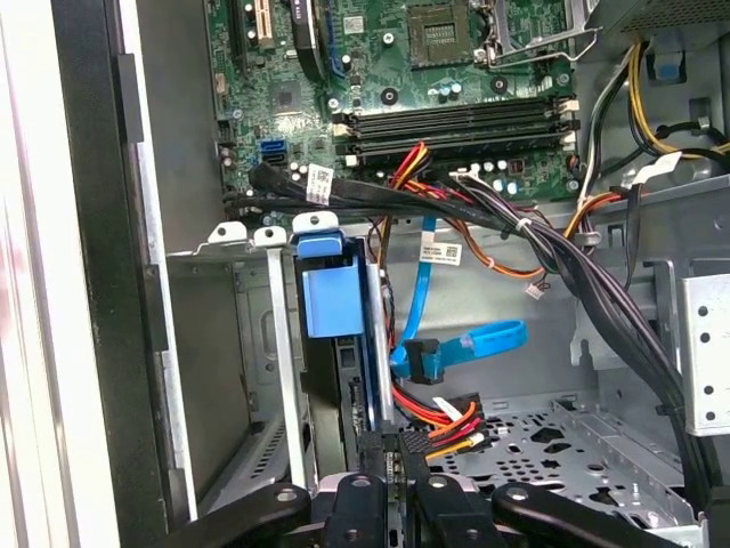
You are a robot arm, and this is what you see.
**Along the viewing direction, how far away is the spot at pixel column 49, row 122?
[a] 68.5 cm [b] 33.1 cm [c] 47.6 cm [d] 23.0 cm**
b

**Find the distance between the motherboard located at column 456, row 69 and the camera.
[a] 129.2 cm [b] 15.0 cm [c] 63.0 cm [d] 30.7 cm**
d

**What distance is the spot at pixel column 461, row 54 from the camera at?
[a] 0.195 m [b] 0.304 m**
b

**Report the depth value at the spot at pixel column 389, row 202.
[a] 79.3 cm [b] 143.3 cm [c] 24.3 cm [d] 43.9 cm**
c

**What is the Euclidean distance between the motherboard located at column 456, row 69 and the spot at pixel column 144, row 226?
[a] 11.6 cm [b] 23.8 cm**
b

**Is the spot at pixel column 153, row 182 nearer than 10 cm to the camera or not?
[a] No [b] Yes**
a

